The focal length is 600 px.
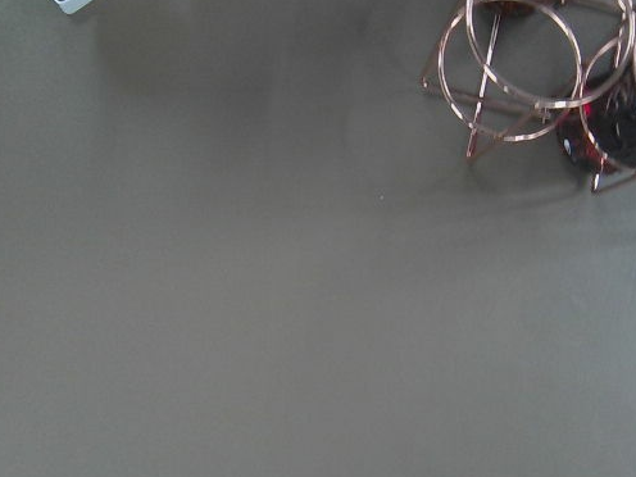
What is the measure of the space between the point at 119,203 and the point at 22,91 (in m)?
0.099

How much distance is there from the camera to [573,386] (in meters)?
0.392

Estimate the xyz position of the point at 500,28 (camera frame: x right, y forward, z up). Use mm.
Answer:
(128, 421, 147)

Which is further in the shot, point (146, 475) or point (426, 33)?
point (426, 33)

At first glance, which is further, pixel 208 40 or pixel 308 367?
pixel 208 40

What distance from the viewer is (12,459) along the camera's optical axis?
1.223 feet

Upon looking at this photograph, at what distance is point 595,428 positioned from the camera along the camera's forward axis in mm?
389

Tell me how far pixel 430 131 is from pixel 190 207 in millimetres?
170

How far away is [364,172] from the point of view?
40.5cm

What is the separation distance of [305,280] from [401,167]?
0.101 meters

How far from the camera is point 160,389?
382 mm

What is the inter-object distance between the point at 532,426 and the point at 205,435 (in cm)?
21.4

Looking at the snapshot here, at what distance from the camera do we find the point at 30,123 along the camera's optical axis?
0.400 metres

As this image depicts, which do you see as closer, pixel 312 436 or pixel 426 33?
pixel 312 436

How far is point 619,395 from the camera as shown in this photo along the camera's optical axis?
39.2 centimetres

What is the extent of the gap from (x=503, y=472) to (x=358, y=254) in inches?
6.77

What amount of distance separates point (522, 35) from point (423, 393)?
0.258 m

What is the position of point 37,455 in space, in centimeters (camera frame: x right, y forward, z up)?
(-17.6, 37.4, -13.7)

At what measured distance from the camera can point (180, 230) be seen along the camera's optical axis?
1.296 feet

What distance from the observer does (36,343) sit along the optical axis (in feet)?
1.255

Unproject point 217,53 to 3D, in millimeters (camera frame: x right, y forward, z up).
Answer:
(-68, 411, 125)
